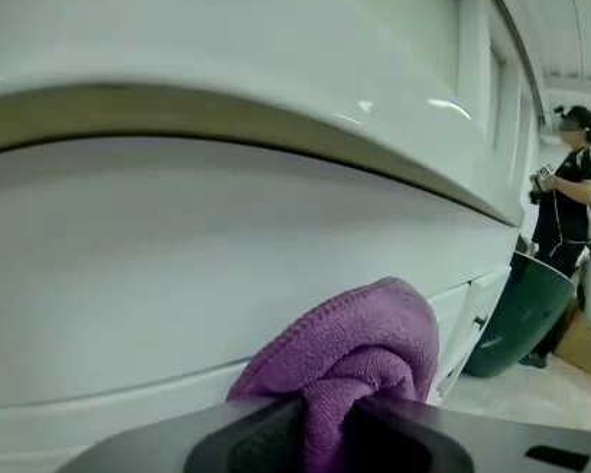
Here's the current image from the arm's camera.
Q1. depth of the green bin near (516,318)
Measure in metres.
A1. 0.535 metres

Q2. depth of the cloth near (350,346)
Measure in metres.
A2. 0.066 metres

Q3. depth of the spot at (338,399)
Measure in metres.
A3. 0.058 metres

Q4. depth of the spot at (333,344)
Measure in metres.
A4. 0.066 metres

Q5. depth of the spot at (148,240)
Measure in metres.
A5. 0.061 metres

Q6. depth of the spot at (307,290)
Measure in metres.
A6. 0.096 metres

